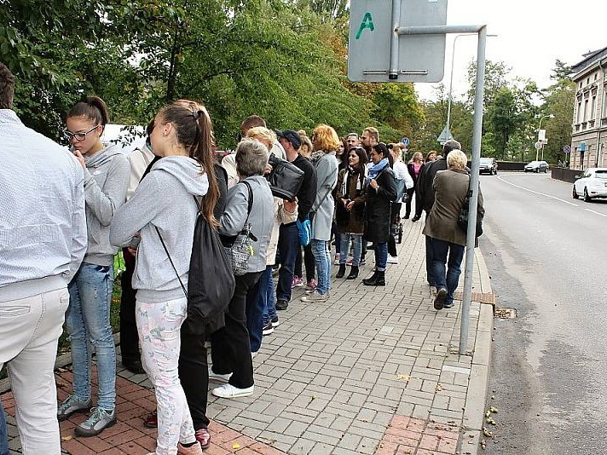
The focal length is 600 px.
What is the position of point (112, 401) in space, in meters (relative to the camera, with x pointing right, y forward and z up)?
(-1.25, 3.91, -1.14)

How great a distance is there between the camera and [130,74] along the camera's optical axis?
7943 mm

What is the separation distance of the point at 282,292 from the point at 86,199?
3831 millimetres

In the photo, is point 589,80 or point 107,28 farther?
point 589,80

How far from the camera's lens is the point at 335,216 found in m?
8.64

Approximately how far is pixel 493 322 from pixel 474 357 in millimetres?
1850

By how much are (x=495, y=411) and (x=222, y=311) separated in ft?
8.73

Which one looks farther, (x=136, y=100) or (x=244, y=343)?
(x=136, y=100)

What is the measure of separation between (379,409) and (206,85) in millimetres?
5473

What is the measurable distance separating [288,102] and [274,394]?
5600 mm

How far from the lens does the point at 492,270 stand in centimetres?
1089

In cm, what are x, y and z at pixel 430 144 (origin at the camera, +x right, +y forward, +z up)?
(1225, 5787, 799)

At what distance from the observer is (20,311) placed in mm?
2527

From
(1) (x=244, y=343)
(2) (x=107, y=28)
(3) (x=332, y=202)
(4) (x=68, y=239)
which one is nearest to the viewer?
(4) (x=68, y=239)

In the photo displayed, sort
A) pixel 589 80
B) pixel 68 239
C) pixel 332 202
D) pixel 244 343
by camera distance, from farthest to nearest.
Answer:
1. pixel 589 80
2. pixel 332 202
3. pixel 244 343
4. pixel 68 239

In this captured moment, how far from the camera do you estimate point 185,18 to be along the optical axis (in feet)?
24.3

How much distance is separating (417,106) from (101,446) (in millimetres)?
37008

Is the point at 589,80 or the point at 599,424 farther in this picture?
the point at 589,80

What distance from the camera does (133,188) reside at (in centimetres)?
414

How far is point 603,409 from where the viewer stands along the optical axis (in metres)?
4.95

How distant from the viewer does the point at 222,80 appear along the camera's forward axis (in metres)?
8.31

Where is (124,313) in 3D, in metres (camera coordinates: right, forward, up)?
(-1.44, 4.81, -0.69)

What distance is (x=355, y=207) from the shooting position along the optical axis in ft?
27.6
